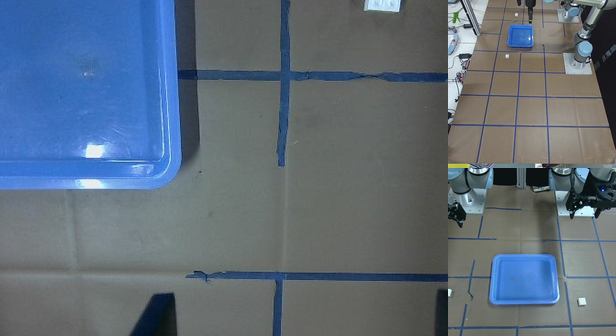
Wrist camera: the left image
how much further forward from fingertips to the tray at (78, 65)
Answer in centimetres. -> 31.5
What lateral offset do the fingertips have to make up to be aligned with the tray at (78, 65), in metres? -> left: 0.222
